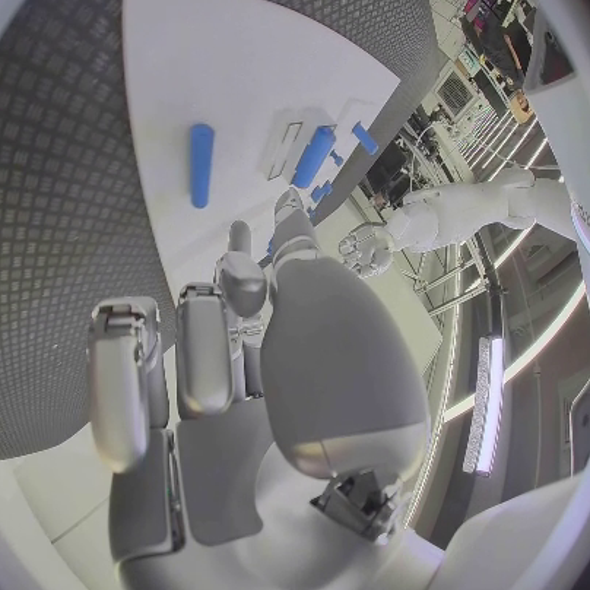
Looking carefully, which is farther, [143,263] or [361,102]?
[361,102]

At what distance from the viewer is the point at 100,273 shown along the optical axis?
0.337ft

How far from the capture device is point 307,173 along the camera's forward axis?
0.645 ft

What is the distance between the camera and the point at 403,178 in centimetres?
159.3

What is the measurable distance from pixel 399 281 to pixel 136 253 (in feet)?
4.86

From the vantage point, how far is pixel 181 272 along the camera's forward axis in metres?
0.20

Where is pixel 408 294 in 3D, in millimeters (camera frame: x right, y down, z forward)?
(821, 5, 1307)

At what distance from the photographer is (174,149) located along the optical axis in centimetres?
9.0

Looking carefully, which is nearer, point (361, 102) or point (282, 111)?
point (282, 111)

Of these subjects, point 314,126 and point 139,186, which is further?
point 314,126

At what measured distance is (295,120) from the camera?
13.6 centimetres

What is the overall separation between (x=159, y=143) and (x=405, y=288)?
59.63 inches

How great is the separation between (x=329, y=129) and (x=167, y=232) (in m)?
0.17

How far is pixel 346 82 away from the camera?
0.505 feet

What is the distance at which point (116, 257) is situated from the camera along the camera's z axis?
0.11 metres

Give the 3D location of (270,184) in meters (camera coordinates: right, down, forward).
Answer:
(-0.026, -0.099, 0.206)

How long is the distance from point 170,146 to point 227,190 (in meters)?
0.07

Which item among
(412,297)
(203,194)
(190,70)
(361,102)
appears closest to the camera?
(190,70)

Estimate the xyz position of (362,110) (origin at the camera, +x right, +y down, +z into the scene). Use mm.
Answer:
(103, -209, 225)

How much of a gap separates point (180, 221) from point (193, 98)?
0.09m

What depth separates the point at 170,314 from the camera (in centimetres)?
27.3

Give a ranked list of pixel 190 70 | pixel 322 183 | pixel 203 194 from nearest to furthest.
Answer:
pixel 190 70, pixel 203 194, pixel 322 183

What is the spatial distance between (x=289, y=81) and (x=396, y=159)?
185.7 cm
